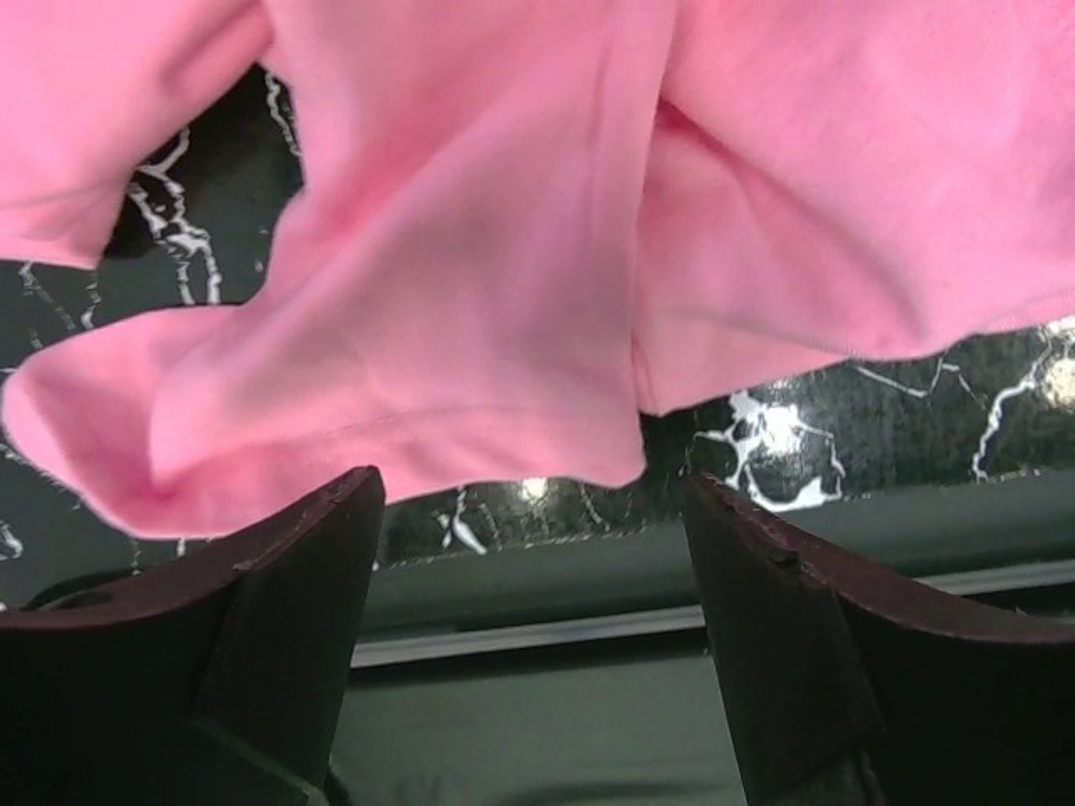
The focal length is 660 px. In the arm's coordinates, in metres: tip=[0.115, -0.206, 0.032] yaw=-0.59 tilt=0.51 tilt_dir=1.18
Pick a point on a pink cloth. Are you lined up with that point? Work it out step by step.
Pink cloth: at (576, 214)
Going straight down, the gripper lands at: (539, 462)
Gap right in the picture ≈ 0.009 m
Gap up in the picture ≈ 0.062 m
Picture right, in the arm's axes = (cos(yaw), sin(yaw)) = (cos(-0.59), sin(-0.59)) = (0.831, -0.556)
Picture up, in the arm's axes = (-sin(yaw), cos(yaw)) = (0.556, 0.831)
Move = gap right × picture right + gap up × picture up = 0.009 × (0.831, -0.556) + 0.062 × (0.556, 0.831) = (0.042, 0.047) m
Goal = tip + move = (0.115, -0.206) + (0.042, 0.047) = (0.157, -0.159) m
Distance to move = √(0.042² + 0.047²) = 0.063 m
Lined up (within 0.02 m)? 0.063 ≥ 0.02, so no
